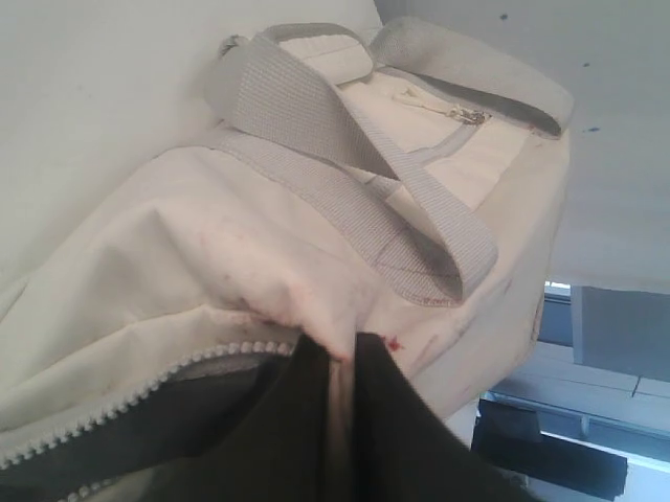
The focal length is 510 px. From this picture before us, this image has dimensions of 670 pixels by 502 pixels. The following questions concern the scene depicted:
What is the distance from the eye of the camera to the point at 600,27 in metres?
0.44

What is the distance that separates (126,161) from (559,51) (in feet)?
1.32

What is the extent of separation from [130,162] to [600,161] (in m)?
0.52

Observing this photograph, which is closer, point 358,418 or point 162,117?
point 358,418

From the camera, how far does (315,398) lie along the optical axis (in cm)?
8.7

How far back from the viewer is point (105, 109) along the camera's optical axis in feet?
0.71

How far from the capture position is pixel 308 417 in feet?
0.27

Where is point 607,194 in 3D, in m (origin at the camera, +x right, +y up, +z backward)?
(0.324, 0.040, -0.615)

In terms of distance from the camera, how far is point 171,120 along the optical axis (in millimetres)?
246

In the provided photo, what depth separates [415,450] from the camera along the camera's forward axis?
0.237 ft

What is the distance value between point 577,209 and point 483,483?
66.1cm

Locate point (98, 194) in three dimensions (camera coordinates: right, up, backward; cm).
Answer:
(-9.7, 1.4, -21.4)

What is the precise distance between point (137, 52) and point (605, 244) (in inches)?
25.91

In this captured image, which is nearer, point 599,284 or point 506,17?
point 506,17

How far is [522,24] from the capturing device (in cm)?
45.7

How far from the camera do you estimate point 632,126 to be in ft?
1.70

